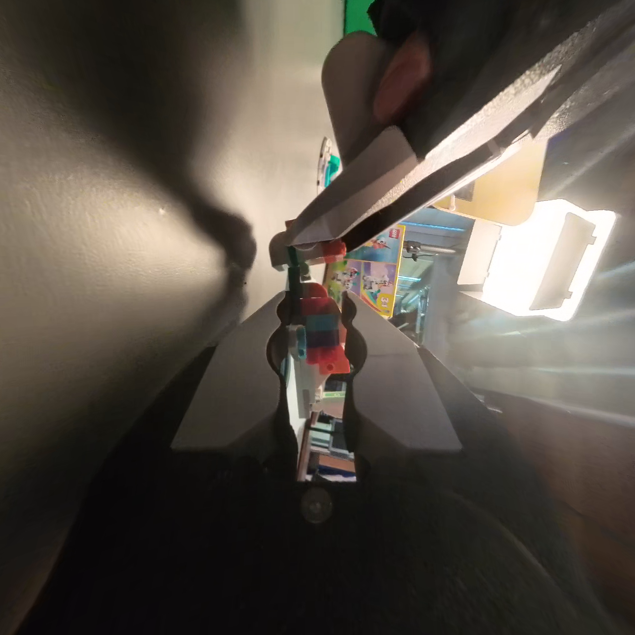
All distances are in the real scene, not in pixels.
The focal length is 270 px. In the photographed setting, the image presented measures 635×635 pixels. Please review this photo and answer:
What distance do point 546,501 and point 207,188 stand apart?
0.117m

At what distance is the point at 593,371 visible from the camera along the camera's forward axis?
2.204 m

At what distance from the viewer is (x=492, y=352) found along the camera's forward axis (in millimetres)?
3646

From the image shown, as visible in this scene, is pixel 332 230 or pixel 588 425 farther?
pixel 588 425

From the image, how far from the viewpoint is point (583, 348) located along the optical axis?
2323 mm

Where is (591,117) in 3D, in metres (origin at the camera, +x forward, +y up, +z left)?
(2.363, 1.762, -2.410)

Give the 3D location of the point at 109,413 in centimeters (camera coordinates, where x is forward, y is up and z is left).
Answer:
(6.2, -2.2, 4.8)

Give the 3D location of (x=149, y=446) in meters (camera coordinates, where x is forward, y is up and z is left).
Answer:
(0.064, -0.031, 0.040)

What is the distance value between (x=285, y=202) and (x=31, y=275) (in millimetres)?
154

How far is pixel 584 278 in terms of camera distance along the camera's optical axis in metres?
0.500

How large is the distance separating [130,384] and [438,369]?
8.7 cm

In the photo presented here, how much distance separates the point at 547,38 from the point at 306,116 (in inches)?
6.53

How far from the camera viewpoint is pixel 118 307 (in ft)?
0.195

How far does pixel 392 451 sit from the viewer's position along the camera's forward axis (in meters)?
0.064

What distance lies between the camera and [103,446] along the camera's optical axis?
0.203 feet

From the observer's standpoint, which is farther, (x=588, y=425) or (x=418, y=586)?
(x=588, y=425)

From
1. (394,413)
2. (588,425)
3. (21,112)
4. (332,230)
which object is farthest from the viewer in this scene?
(588,425)

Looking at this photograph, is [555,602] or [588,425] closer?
[555,602]

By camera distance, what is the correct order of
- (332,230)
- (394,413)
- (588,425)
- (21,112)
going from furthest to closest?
1. (588,425)
2. (332,230)
3. (394,413)
4. (21,112)

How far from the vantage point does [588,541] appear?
2371 mm

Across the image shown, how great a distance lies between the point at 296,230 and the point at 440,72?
0.069 m

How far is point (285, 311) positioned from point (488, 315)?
4.409 metres

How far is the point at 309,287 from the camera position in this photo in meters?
0.138
